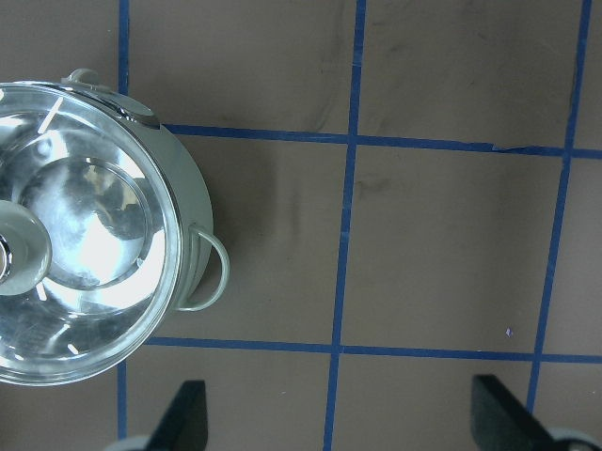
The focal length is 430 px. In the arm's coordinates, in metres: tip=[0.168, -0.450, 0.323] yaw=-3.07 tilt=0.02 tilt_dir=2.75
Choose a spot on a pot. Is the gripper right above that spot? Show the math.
Pot: pixel (107, 240)
Going straight down, the gripper lands at: (310, 249)
Offset right in the image ≈ -0.196 m
Offset up in the image ≈ 0.022 m
Image right, in the arm's axes = (cos(yaw), sin(yaw)) = (cos(-3.07), sin(-3.07)) = (-0.997, -0.072)
Image up, in the arm's axes = (-sin(yaw), cos(yaw)) = (0.072, -0.997)
Move = offset right × image right + offset up × image up = -0.196 × (-0.997, -0.072) + 0.022 × (0.072, -0.997) = (0.197, -0.008) m
New position = tip + move = (0.168, -0.450) + (0.197, -0.008) = (0.365, -0.458) m
Distance to move = √(0.197² + (-0.008)²) = 0.197 m
Lined up (within 0.02 m)? 0.197 ≥ 0.02, so no
